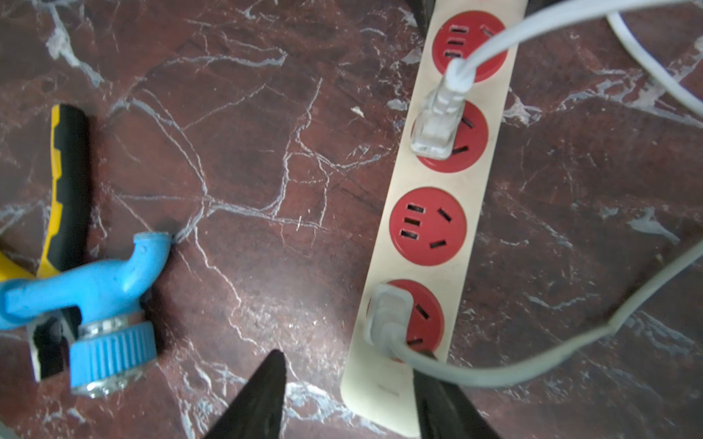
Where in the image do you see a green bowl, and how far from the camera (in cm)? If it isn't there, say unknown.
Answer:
unknown
Report the depth value at the white plug at pixel x=437, y=121. If it isn't there, say unknown.
Answer:
11.0 centimeters
distance from the point at x=614, y=153 to the cream power strip at pixel x=439, y=178? If it isn't there, say unknown.
Answer:
11.2 centimeters
